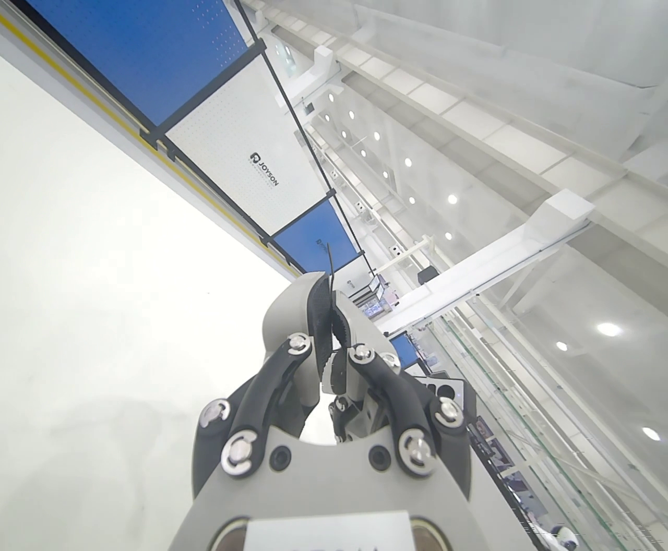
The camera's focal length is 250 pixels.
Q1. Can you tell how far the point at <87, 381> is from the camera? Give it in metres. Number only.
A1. 0.16

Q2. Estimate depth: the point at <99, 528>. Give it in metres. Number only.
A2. 0.12

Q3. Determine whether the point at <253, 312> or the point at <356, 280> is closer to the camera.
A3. point at <253, 312>

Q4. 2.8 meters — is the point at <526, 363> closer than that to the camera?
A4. no

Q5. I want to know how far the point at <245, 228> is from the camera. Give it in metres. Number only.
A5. 2.71

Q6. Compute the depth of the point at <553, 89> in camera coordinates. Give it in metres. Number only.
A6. 2.46

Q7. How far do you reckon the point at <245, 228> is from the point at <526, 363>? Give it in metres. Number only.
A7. 5.68

